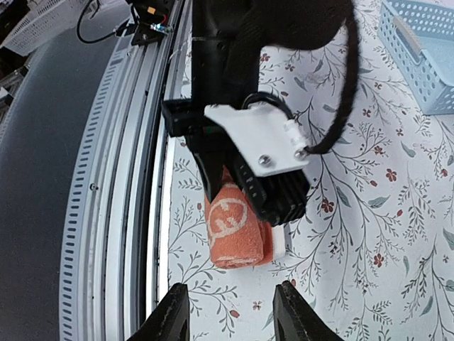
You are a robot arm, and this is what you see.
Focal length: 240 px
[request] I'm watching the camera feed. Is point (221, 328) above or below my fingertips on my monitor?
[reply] Below.
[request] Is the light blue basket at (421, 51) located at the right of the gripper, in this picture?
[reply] Yes.
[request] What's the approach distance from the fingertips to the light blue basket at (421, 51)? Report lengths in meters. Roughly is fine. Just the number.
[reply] 0.20
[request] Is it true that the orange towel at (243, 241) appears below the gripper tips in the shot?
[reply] No.
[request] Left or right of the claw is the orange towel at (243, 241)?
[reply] right
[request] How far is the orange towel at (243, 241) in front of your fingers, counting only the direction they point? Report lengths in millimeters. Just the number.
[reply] 93
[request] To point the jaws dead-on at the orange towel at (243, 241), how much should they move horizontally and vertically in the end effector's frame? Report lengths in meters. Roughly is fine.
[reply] 0.01 to the right and 0.05 down
